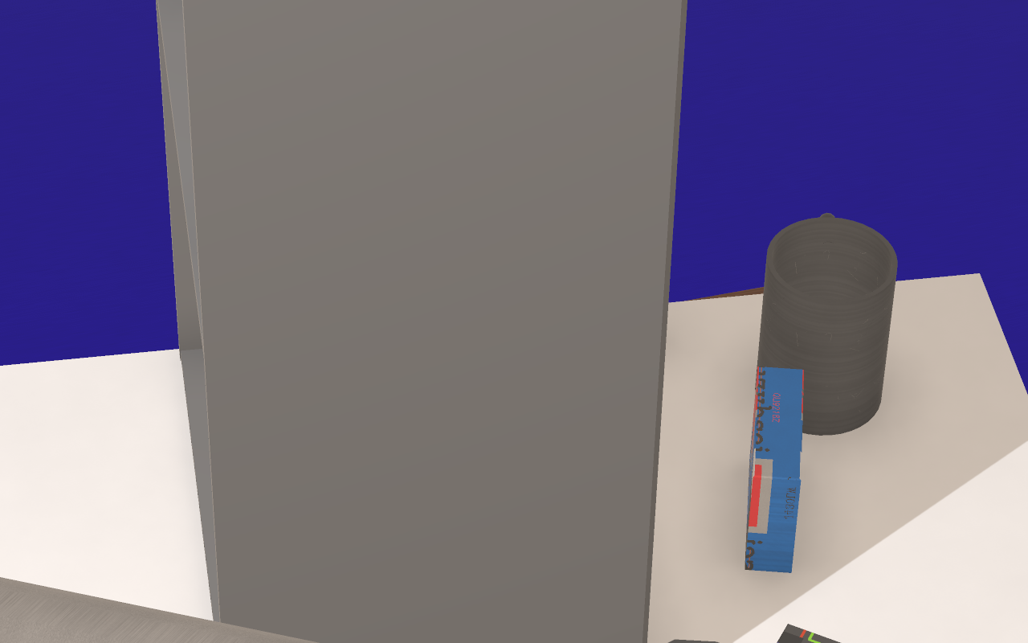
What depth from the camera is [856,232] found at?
1941mm

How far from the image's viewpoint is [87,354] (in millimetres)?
3294

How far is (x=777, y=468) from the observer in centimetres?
183.1

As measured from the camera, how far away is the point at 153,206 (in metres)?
3.46

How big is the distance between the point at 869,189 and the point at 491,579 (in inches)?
72.50

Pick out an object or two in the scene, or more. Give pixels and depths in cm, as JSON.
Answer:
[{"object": "mug", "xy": [830, 317], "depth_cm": 189.6}]

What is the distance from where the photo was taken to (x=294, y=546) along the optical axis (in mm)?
1679

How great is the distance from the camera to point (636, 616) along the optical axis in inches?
68.96

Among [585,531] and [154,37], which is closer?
[585,531]

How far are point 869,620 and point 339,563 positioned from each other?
12.78 inches

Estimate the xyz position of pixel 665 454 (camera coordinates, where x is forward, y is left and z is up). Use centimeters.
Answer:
(194.3, -8.7, -7.6)

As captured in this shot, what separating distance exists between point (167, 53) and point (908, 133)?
1.89 metres

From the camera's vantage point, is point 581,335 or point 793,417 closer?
point 581,335

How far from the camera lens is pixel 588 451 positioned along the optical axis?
166.6 cm

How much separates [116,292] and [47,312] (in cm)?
7.2

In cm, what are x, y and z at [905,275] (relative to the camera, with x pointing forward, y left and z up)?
(340.0, -39.2, 4.6)

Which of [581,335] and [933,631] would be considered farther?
[933,631]

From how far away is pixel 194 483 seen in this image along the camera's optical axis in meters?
1.92
